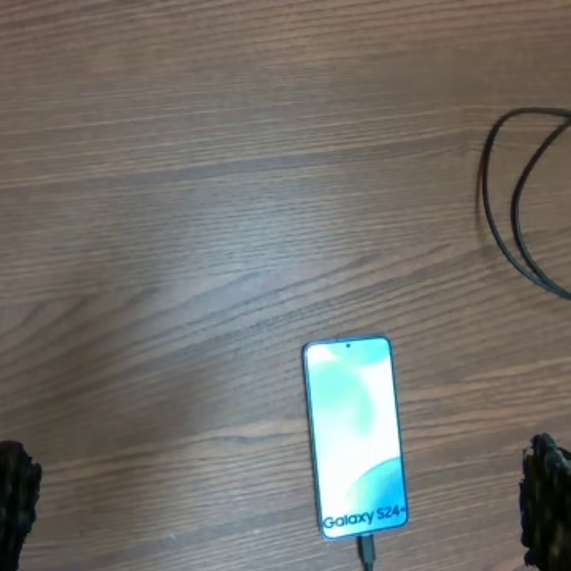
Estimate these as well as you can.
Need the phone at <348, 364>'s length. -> Approx. 15.7 cm
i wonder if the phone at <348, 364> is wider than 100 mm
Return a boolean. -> False
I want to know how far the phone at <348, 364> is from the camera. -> Approx. 42.4 cm
